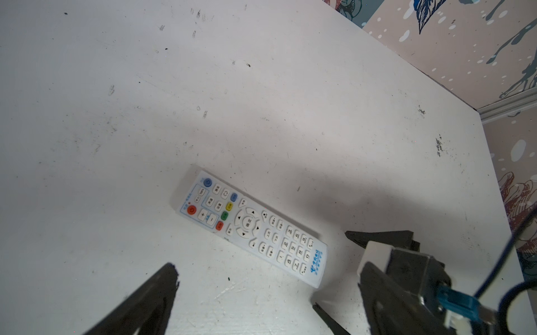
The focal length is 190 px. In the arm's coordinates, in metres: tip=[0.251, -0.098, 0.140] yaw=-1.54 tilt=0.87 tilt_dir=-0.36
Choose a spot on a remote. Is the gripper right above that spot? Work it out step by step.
Remote: at (221, 210)
Spot straight below the gripper: (216, 250)
Offset right in the image ≈ 0.001 m
Offset up in the image ≈ 0.040 m
Image right, in the arm's axes = (cos(yaw), sin(yaw)) = (cos(-1.54), sin(-1.54)) = (0.031, -1.000)
Image up, in the arm's axes = (-sin(yaw), cos(yaw)) = (1.000, 0.031)
Move = offset right × image right + offset up × image up = 0.001 × (0.031, -1.000) + 0.040 × (1.000, 0.031) = (0.040, 0.000) m
Target = tip + move = (0.251, -0.098) + (0.040, 0.000) = (0.291, -0.098) m
Length of the move = √(0.040² + 0.000²) = 0.040 m
Lined up (within 0.02 m)? 0.040 ≥ 0.02, so no
